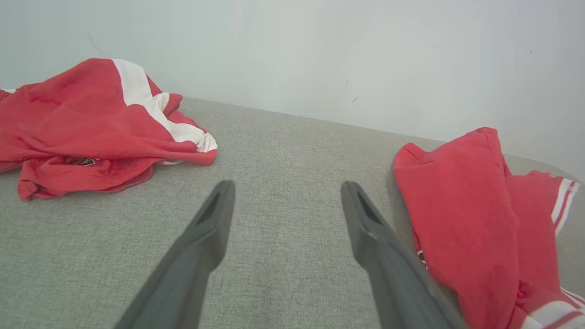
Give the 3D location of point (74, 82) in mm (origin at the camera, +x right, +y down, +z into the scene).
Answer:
(-255, -97, 292)

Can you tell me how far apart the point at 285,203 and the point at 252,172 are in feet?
0.171

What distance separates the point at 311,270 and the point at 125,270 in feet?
0.428

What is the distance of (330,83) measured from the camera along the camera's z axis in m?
0.621

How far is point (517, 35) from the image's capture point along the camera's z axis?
60.8 centimetres

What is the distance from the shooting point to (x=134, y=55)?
540 mm

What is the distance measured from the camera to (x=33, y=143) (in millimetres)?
198

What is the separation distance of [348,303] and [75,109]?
1.029 feet

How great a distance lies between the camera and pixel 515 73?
653 mm

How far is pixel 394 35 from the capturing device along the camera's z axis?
584 millimetres

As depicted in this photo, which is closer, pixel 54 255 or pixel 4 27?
pixel 54 255

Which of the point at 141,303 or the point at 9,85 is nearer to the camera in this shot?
the point at 141,303

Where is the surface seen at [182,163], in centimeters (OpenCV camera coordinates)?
(-11.0, -0.1, 25.7)

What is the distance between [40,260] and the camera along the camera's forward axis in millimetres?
156

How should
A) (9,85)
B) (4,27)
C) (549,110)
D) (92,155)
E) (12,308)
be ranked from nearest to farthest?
(12,308) < (92,155) < (4,27) < (9,85) < (549,110)

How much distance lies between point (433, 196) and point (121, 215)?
269mm

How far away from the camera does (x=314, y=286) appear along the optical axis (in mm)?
186
